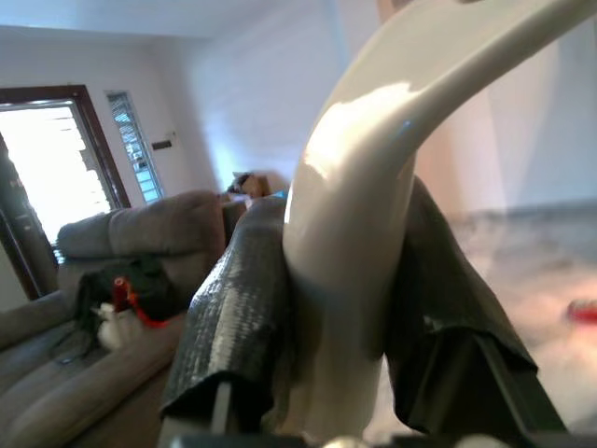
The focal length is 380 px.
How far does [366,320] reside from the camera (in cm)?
6.7

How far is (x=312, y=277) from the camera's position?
2.55 inches

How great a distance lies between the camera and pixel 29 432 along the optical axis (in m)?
0.856

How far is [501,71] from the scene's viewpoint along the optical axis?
0.079 m

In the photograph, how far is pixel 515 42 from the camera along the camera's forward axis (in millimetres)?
73

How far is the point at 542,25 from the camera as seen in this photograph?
0.234 ft

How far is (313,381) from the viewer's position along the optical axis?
0.255ft

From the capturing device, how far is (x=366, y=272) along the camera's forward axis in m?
0.062
